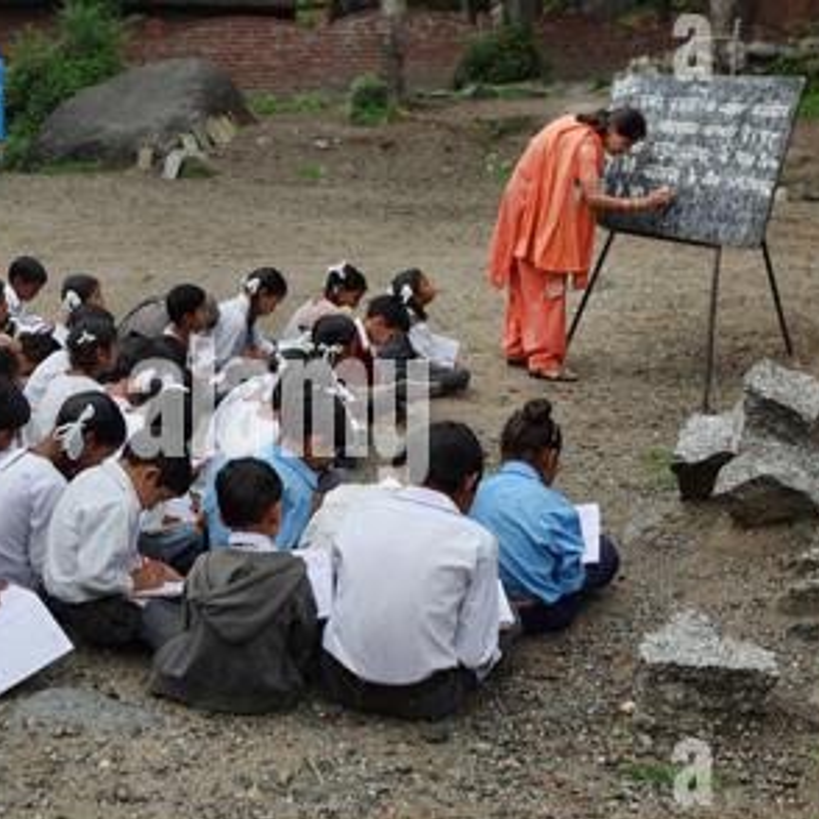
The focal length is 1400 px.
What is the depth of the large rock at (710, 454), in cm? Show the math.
Opposite edges: (737, 411), (682, 500)
True span ≈ 40.9 cm
Span in pixels = √((737 − 682)² + (500 − 411)²) = 105 px
Depth = focal length × true span / span in pixels = 1400 × 40.9 / 105 = 545.3 cm
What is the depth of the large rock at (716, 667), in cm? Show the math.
Opposite edges: (637, 661), (778, 661)
True span ≈ 38.7 cm
Span in pixels = 778 − 637 = 141 px
Depth = focal length × true span / span in pixels = 1400 × 38.7 / 141 = 384.3 cm
